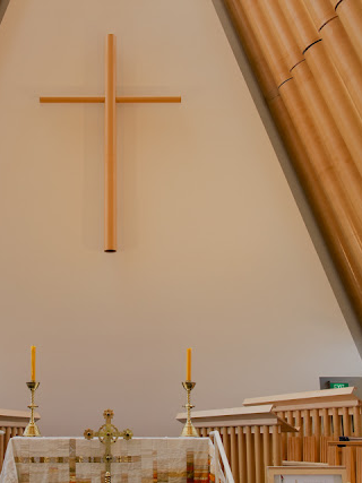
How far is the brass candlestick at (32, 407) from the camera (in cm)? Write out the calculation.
Endpoints: (31, 380), (31, 436)
Actual span ≈ 33.8 cm
Span in the image = 436 − 380 = 56 px
Focal length ≈ 750 px
Depth = focal length × actual span / span in the image = 750 × 33.8 / 56 = 452.7 cm
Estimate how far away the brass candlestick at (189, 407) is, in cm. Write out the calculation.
Endpoints: (189, 380), (189, 436)
Actual span ≈ 34.9 cm
Span in the image = 436 − 380 = 56 px
Depth = focal length × actual span / span in the image = 750 × 34.9 / 56 = 467.4 cm
